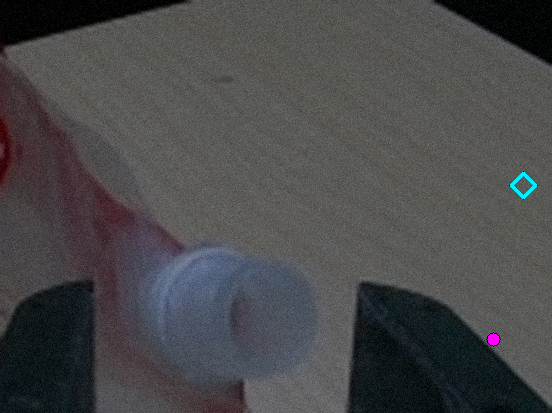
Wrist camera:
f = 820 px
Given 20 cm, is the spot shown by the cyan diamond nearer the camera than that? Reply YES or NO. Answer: NO
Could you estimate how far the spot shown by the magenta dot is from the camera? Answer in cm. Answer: around 39.6 cm
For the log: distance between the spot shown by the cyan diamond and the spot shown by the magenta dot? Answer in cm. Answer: around 13.2 cm
